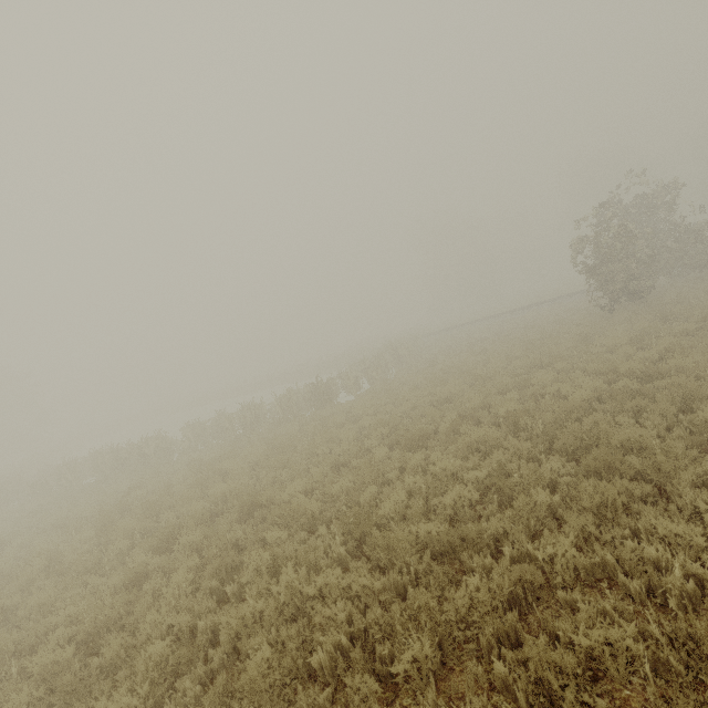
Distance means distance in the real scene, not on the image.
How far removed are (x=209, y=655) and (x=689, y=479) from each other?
23.6ft

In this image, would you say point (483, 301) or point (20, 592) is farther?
point (483, 301)

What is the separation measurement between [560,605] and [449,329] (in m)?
34.3

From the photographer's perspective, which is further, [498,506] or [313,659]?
[498,506]

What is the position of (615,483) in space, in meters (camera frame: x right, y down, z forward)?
(3.89, 1.93, 5.26)

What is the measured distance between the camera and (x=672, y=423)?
22.0ft

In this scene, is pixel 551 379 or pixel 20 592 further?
pixel 551 379

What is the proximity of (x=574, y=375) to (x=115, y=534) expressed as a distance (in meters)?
14.0

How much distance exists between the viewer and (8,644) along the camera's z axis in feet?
18.3

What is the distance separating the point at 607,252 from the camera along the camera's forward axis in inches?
674

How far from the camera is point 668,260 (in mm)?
20344

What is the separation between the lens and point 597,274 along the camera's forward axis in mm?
18406

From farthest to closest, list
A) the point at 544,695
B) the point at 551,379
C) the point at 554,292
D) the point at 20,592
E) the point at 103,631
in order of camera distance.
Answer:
1. the point at 554,292
2. the point at 551,379
3. the point at 20,592
4. the point at 103,631
5. the point at 544,695

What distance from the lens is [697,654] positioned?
3.28 m

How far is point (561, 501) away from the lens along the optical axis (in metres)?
5.55

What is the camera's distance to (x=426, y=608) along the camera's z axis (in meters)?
4.02

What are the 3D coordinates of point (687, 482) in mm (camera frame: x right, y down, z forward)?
(4715, 1822, 5004)

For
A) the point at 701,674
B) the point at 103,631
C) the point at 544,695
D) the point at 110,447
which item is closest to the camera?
the point at 701,674
